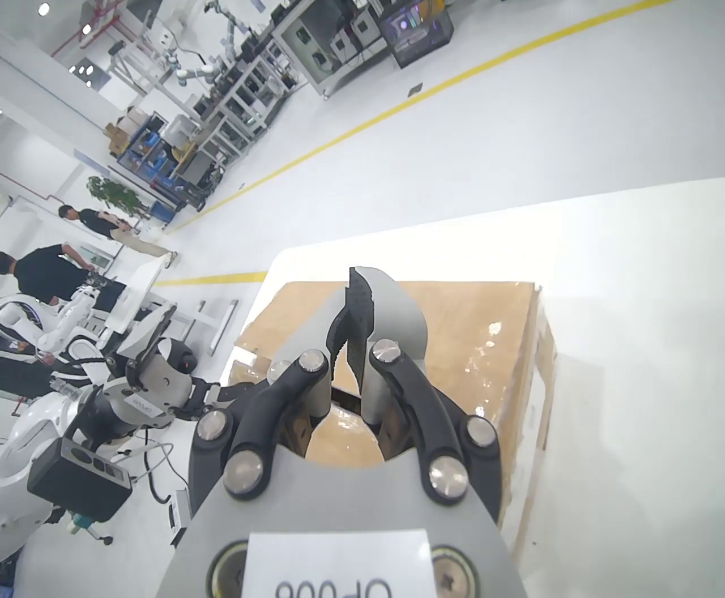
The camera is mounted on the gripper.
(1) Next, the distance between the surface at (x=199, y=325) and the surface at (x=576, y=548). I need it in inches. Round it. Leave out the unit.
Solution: 112
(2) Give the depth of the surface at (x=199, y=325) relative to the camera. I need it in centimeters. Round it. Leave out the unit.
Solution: 253
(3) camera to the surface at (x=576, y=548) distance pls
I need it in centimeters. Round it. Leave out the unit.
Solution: 21
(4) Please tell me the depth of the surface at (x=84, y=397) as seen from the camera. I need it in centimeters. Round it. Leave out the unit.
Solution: 27
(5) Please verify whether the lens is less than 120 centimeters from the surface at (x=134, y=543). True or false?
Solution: False
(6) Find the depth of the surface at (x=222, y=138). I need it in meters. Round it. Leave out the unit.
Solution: 4.77
